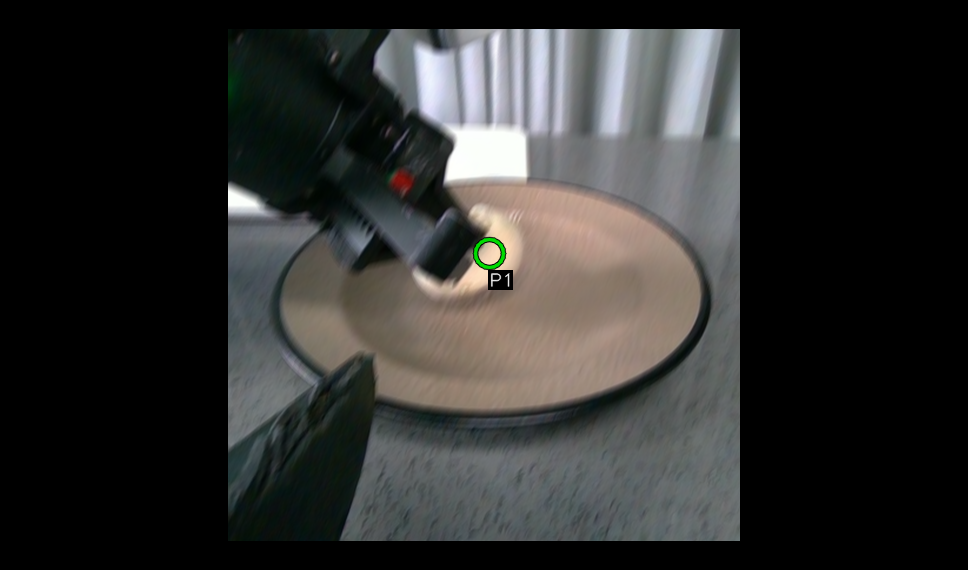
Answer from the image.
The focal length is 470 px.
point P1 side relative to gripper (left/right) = left
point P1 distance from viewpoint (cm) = 23
